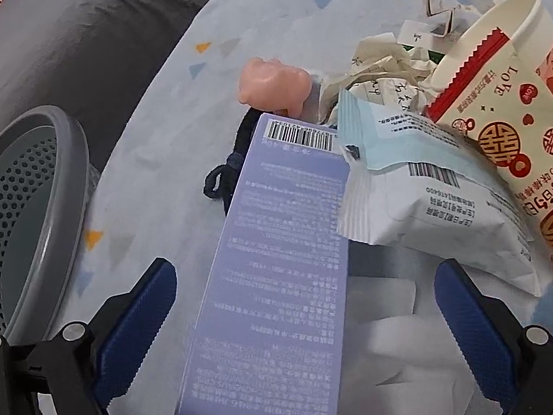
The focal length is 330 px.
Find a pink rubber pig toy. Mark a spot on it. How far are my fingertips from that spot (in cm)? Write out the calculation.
Where the fingertips would meet: at (307, 271), depth ≈ 12.9 cm
Pink rubber pig toy: at (270, 86), depth ≈ 17.0 cm
Forward = object depth − fingertip depth = 17.0 − 12.9 = 4.1 cm
Right of the fingertips ≈ -1.9 cm
Down from the fingertips ≈ -8.7 cm
Total distance = √(forward² + right² + down²) = √(4.1² + (-1.9)² + (-8.7)²) = 9.8 cm
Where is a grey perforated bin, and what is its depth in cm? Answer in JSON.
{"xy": [35, 195], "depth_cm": 31.1}
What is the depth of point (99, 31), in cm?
39.5
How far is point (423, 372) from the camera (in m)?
0.119
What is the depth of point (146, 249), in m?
0.170
